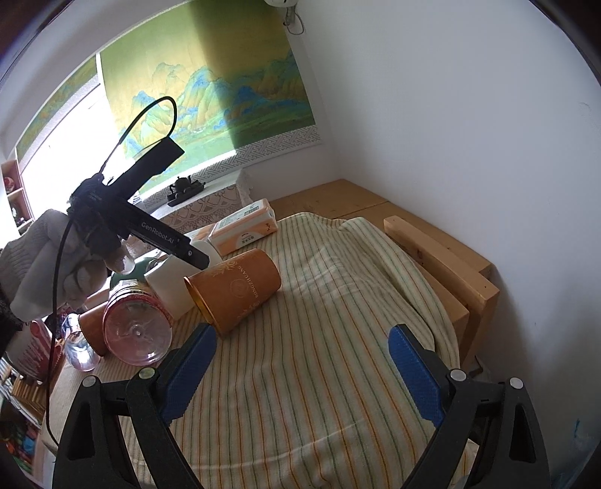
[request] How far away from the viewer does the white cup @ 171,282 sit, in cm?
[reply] Depth: 24.5 centimeters.
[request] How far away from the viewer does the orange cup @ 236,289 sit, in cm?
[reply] Depth: 20.8 centimeters.
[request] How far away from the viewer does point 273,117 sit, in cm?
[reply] Depth: 143.5 centimeters.
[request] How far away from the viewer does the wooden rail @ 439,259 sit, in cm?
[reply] Depth: 26.1 centimeters.
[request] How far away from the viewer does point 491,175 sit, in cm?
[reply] Depth: 47.0 centimeters.
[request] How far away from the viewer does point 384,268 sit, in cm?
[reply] Depth: 27.1 centimeters.
